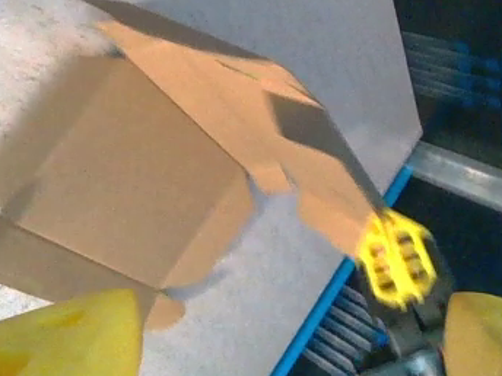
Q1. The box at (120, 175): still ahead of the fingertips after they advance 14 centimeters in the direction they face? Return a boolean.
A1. True

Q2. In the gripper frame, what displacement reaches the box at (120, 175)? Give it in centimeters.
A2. The gripper should go 13.8 centimeters left, 17.7 centimeters down and 31.0 centimeters forward.

